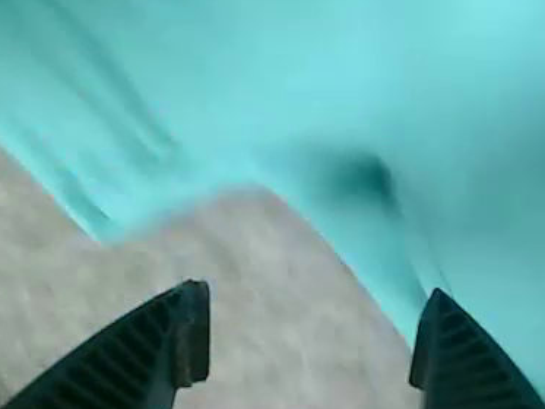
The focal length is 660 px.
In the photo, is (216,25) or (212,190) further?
(212,190)

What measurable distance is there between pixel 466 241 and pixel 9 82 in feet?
0.40

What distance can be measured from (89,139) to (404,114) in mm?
76

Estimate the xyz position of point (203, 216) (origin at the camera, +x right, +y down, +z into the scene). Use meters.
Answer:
(-0.018, 0.003, 0.174)

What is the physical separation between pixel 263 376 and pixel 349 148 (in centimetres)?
9.1

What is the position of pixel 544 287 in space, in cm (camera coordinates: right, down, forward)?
(7.4, 2.2, 18.2)

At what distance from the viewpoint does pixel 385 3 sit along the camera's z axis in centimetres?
13.7

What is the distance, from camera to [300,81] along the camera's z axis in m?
0.15

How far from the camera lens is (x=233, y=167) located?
0.16 m

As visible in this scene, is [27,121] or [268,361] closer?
[27,121]

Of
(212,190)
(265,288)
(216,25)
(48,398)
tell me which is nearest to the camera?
(48,398)

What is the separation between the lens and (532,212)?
167mm

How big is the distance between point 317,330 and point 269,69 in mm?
87

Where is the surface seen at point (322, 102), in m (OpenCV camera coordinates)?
(0.011, -0.023, 0.151)

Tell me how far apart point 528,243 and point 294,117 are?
0.232 ft

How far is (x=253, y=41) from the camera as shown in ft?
0.47

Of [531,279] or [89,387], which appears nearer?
[89,387]

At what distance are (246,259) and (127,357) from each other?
0.08 m

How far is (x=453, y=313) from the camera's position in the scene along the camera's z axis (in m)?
0.12

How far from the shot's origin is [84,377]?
0.328ft

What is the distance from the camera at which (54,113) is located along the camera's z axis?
158 mm

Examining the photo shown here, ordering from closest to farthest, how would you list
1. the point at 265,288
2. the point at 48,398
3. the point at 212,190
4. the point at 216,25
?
the point at 48,398
the point at 216,25
the point at 212,190
the point at 265,288

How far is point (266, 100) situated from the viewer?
0.498 ft
